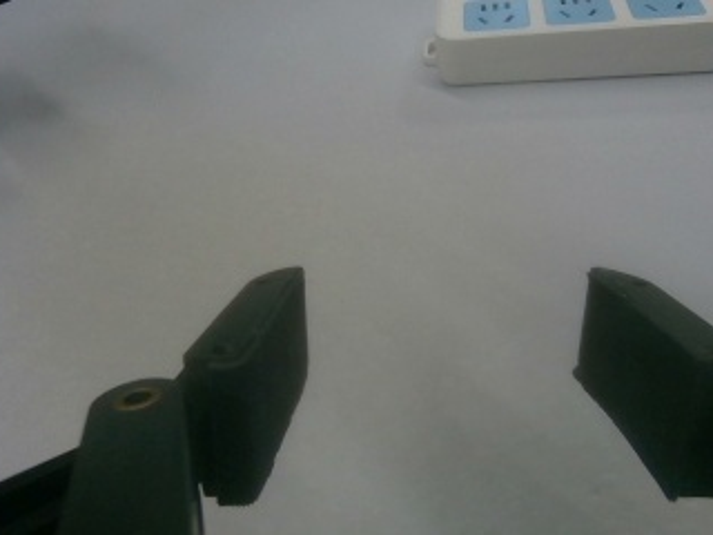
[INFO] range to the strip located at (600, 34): 23 centimeters.
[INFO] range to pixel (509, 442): 15 centimeters.
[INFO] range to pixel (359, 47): 31 centimeters.
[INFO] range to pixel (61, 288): 23 centimeters.
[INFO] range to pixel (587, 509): 14 centimeters.
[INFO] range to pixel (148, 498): 5 centimeters.
